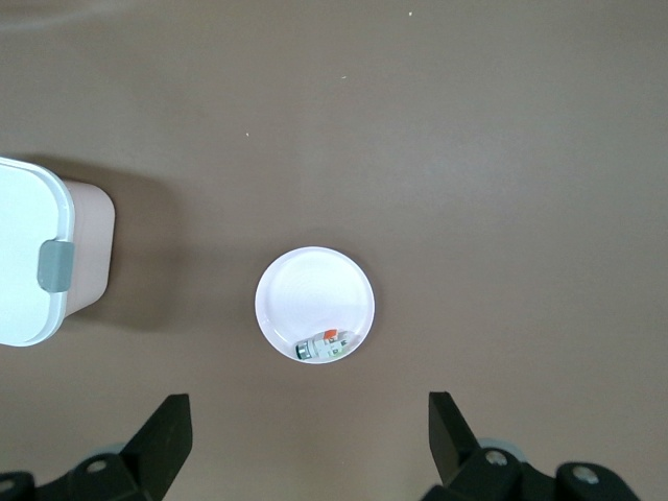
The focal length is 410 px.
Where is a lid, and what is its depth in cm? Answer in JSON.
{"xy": [36, 200], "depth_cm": 49.0}
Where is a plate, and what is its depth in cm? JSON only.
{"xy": [314, 291], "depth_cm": 62.8}
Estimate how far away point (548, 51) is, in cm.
56.8
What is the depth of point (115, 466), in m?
0.103
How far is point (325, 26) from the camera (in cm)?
58.7
